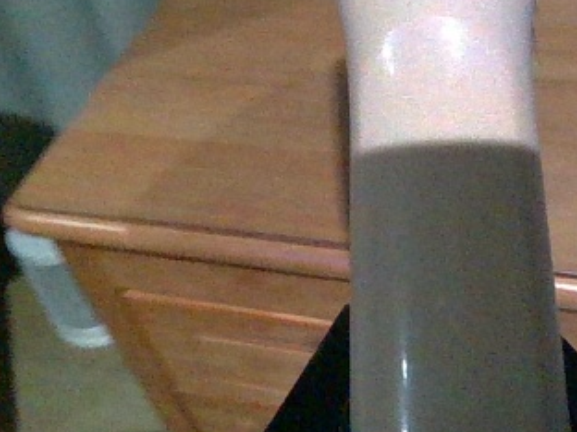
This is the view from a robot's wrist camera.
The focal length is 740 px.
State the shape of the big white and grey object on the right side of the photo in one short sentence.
It is long and rounded, roughly like a cylinder.
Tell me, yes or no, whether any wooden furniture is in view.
Yes, there is.
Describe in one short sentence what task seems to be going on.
A pale, rounded device is being held or moved over a piece of wooden furniture, though the exact task is unclear.
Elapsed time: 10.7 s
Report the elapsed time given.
10.7 s
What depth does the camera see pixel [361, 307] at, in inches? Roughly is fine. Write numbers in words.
Three inches.
